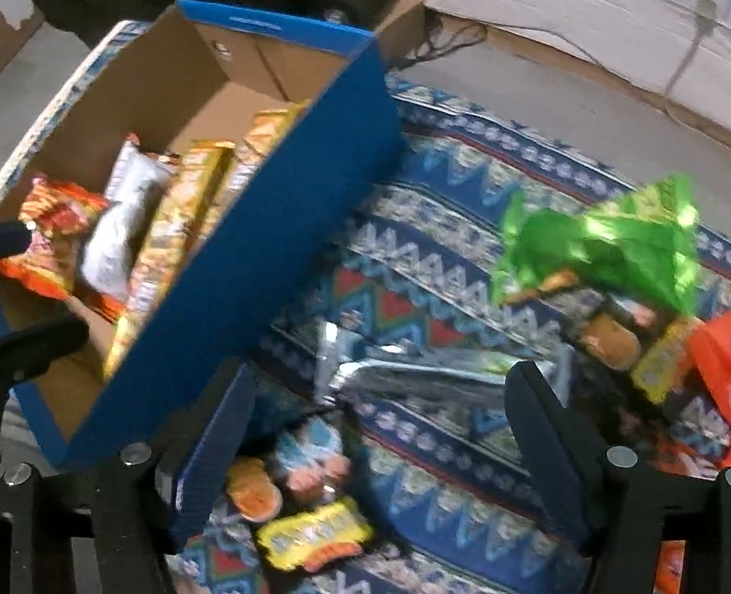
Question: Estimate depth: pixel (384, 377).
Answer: 24.3 centimetres

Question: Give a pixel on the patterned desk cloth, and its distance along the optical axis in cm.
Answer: (453, 573), 23.2 centimetres

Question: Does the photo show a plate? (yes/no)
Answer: No

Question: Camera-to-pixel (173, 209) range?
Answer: 31.7 centimetres

